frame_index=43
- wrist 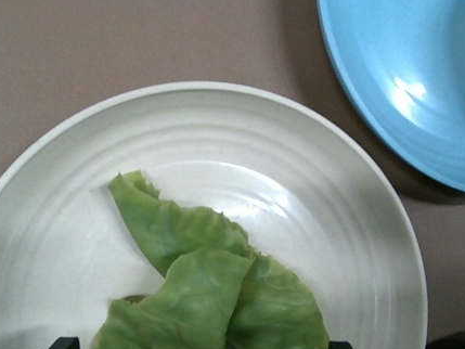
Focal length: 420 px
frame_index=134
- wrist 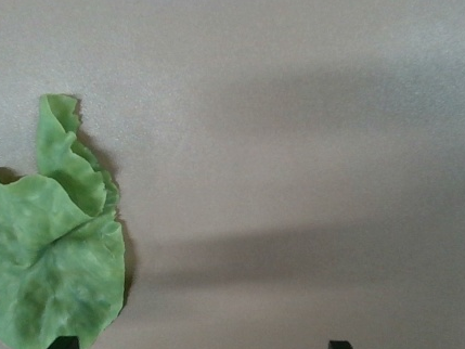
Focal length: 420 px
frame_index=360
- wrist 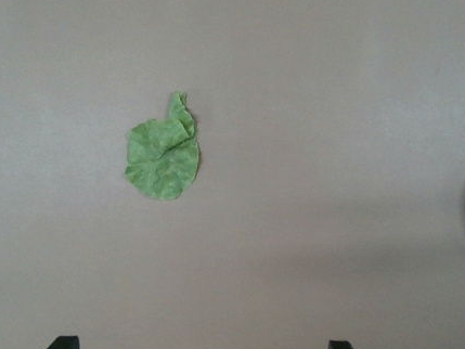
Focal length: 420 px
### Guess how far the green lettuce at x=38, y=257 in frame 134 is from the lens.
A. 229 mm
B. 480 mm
A

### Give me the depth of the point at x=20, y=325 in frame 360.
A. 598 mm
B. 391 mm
A

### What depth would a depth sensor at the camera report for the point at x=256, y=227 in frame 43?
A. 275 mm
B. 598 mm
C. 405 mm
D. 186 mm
D

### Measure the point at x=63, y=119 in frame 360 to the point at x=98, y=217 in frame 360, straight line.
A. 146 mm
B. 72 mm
A

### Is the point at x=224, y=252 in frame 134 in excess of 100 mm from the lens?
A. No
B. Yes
B

